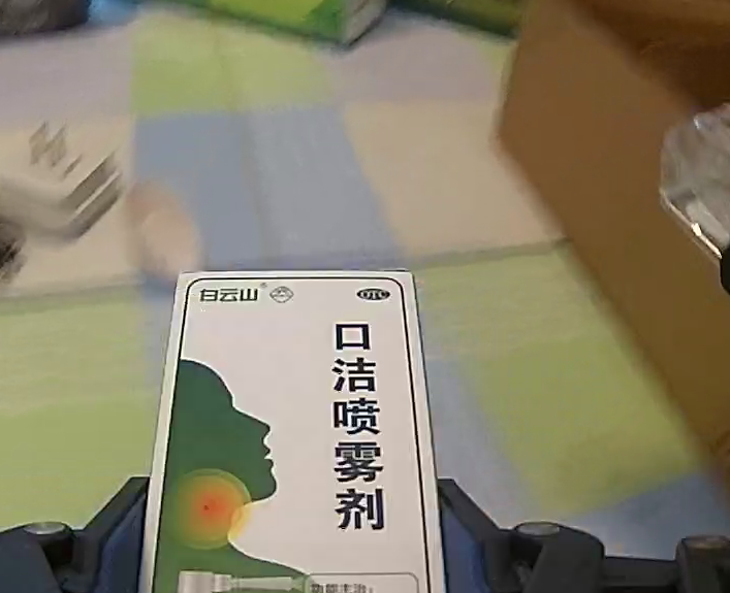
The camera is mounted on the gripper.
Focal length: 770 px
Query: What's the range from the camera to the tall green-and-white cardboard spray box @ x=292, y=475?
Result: 0.139 metres
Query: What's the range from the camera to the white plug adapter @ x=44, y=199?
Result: 0.390 metres
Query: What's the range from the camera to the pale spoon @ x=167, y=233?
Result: 0.403 metres
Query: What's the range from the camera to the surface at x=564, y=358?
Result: 0.389 metres
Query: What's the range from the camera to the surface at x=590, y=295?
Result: 0.430 metres
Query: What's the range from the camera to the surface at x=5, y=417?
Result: 0.312 metres
